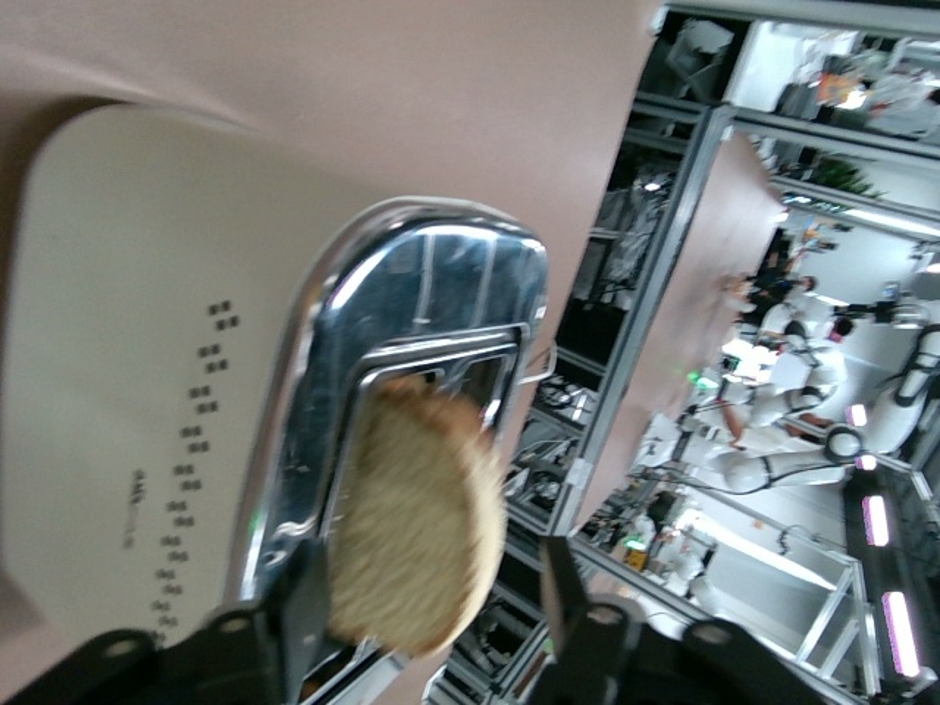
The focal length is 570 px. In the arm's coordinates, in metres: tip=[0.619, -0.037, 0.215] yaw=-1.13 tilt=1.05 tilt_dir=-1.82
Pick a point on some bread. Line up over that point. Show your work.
Bread: at (420, 505)
Spot straight below the gripper: (342, 497)
Gap right in the image ≈ 0.016 m
Gap up in the image ≈ -0.006 m
Image right, in the arm's axes = (cos(yaw), sin(yaw)) = (cos(-1.13), sin(-1.13)) = (0.427, -0.904)
Image up, in the arm's axes = (-sin(yaw), cos(yaw)) = (0.904, 0.427)
Move = gap right * image right + gap up * image up = 0.016 * (0.427, -0.904) + (-0.006) * (0.904, 0.427) = (0.001, -0.017) m
Goal = tip + move = (0.619, -0.037) + (0.001, -0.017) = (0.620, -0.054) m
Distance to move = sqrt(0.001^2 + (-0.017)^2) = 0.017 m
Lined up before the move (within 0.02 m)? 0.017 < 0.02, so yes
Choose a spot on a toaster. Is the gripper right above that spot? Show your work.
Toaster: at (134, 337)
Spot straight below the gripper: (342, 497)
Gap right in the image ≈ -0.012 m
Gap up in the image ≈ 0.038 m
Image right, in the arm's axes = (cos(yaw), sin(yaw)) = (cos(-1.13), sin(-1.13)) = (0.427, -0.904)
Image up, in the arm's axes = (-sin(yaw), cos(yaw)) = (0.904, 0.427)
Move = gap right * image right + gap up * image up = -0.012 * (0.427, -0.904) + 0.038 * (0.904, 0.427) = (0.029, 0.027) m
Goal = tip + move = (0.619, -0.037) + (0.029, 0.027) = (0.648, -0.010) m
Distance to move = sqrt(0.029^2 + 0.027^2) = 0.040 m
Lined up (within 0.02 m)? 0.040 >= 0.02, so no
